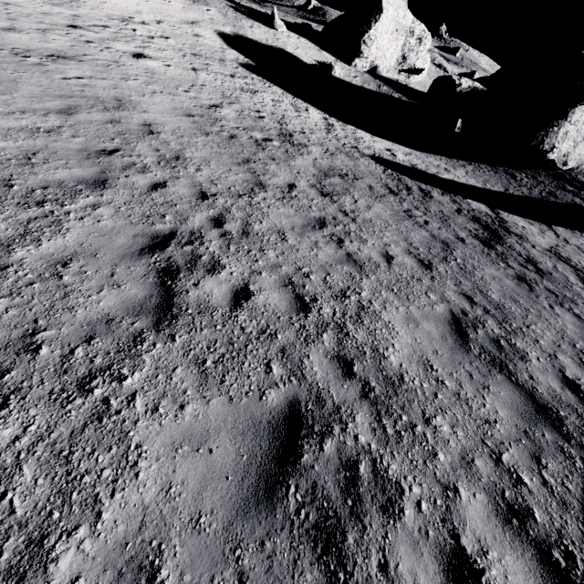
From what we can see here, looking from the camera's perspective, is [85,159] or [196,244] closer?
[196,244]

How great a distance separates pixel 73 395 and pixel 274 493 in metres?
2.30

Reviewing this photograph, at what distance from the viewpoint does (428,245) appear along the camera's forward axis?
855 centimetres

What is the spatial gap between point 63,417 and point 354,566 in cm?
304

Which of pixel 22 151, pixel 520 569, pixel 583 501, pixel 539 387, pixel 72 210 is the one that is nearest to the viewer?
pixel 520 569

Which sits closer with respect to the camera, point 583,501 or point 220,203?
point 583,501

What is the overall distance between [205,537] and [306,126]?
743 inches

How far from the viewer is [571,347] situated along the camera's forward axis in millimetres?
5926

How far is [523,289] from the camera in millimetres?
7566

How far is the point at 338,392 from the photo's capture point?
12.5ft

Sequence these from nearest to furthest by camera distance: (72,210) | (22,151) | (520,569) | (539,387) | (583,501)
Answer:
1. (520,569)
2. (583,501)
3. (539,387)
4. (72,210)
5. (22,151)

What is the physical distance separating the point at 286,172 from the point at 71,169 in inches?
249

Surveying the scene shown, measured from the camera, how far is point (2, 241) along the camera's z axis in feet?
14.5

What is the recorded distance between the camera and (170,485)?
2.67 m

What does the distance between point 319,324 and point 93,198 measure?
520 centimetres

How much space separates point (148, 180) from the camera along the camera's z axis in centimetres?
708

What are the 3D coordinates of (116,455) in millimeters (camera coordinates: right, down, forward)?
(-1652, 1540, 2746)

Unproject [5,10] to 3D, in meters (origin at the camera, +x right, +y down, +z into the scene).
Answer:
(-12.65, -12.41, 12.88)

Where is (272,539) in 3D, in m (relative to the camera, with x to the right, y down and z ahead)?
(-0.17, 2.16, 2.54)

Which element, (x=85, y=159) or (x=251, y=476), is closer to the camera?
(x=251, y=476)

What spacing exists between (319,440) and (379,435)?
75 cm

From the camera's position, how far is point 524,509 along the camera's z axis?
10.5 ft

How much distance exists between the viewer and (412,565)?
8.58ft
